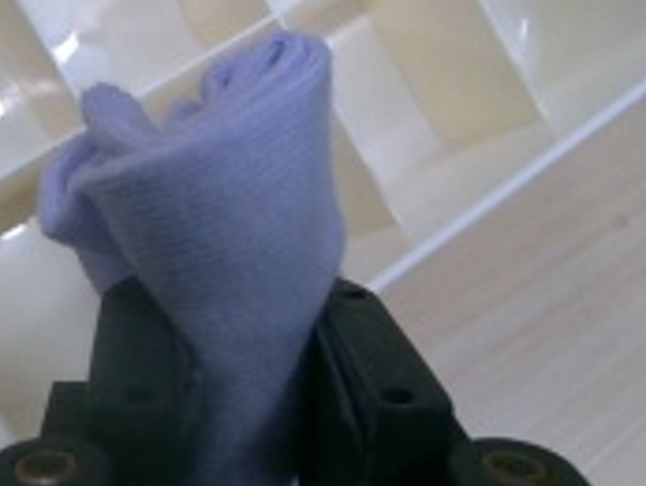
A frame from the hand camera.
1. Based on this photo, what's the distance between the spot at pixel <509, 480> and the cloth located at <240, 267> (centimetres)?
Approximately 3.4 cm.
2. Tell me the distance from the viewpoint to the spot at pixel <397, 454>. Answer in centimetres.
Approximately 7.9 cm.
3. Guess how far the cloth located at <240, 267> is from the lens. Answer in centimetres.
Approximately 8.8 cm.
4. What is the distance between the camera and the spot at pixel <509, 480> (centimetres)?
Approximately 7.3 cm.
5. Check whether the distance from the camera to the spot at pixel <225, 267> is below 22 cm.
Yes.
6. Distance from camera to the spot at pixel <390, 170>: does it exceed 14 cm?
Yes.
